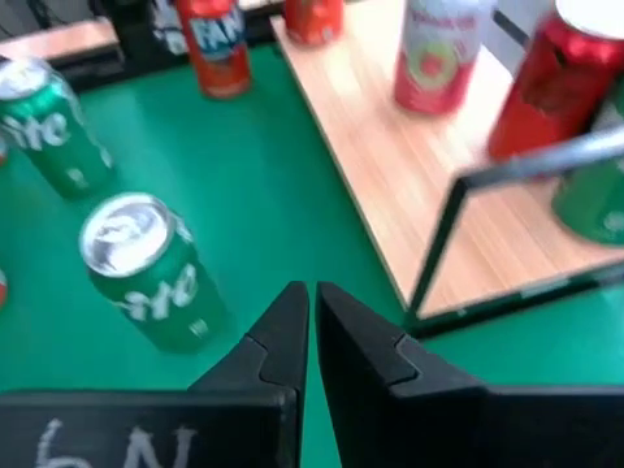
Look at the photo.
**Pixel (20, 293) closer than 200 millimetres to the lens? Reply YES or NO.**
NO

**Is the camera closer to pixel (334, 111) than to pixel (160, 63)? Reply YES or NO.**
YES

**Compare the depth of pixel (415, 159) and pixel (194, 338). Which is farther?**
pixel (415, 159)

**Say the depth of pixel (446, 87). I need it in mm.**
roughly 357 millimetres

**How far from the camera would you say pixel (245, 299) is in mm?**
roughly 344 millimetres

